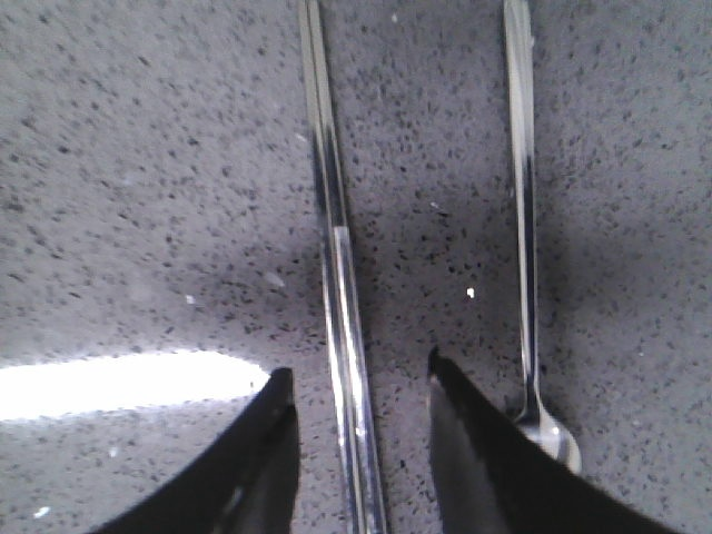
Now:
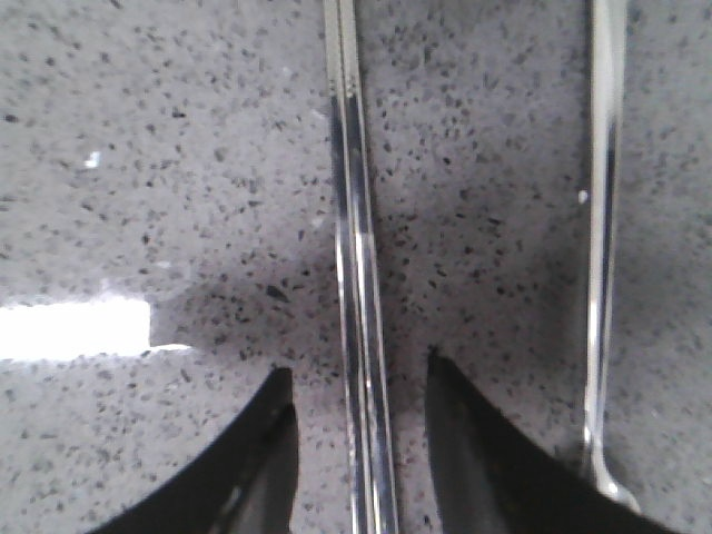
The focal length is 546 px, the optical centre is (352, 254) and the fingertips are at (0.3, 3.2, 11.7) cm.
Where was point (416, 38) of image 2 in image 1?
[374, 78]
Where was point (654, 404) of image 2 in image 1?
[584, 358]
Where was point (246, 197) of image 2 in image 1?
[247, 203]
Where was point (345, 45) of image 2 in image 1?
[320, 85]
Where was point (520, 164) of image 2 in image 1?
[460, 169]
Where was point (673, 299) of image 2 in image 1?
[591, 271]
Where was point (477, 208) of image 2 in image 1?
[429, 205]
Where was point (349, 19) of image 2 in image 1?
[323, 67]
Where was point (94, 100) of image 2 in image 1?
[128, 134]
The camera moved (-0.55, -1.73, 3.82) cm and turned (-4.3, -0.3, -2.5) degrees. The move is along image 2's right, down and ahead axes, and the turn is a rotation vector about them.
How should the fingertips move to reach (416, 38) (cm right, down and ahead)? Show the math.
In image 1: (374, 78)
Lens distortion: small
With the camera's turn undone = (374, 78) rotated by (4.3, 0.3, 2.5) degrees = (386, 33)
Parallax in x = 386 - 416 = -30 px
Pixels from centre = 386 - 352 = 34 px
Depth = (focal length · move right - pixels from centre · move ahead) / parallax = (546 · (-0.55) - 34 · 3.82) / (-30) = (-300.3 - 129.88) / (-30) = -430.18 / (-30) = 14.3 cm
Right of the camera = (x - centre x) · depth / focal length = (416 - 352) · 14.3 / 546 = 1.7 cm
Down from the camera = (y - centre y) · depth / focal length = (38 - 254) · 14.3 / 546 = -5.7 cm
From the fingertips = (right, down, depth) - fingertips = (1.7, -5.7, 14.3) - (0.3, 3.2, 11.7) = (1.4, -8.9, 2.6) cm
Between the fingers? no
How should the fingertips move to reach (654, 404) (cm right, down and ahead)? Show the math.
In image 1: (584, 358)
Lens distortion: small
With the camera's turn undone = (584, 358) rotated by (4.3, 0.3, 2.5) degrees = (581, 326)
Parallax in y = 326 - 404 = -78 px
Pixels from centre = 326 - 254 = 72 px
Depth = (focal length · move down - pixels from centre · move ahead) / parallax = (546 · (-1.73) - 72 · 3.82) / (-78) = (-944.58 - 275.04) / (-78) = -1219.62 / (-78) = 15.6 cm
Right of the camera ≈ 8.5 cm
Down from the camera ≈ 4.2 cm
From the fingertips = (right, down, depth) - fingertips = (8.5, 4.2, 15.6) - (0.3, 3.2, 11.7) = (8.2, 1.0, 3.9) cm
Between the fingers? no
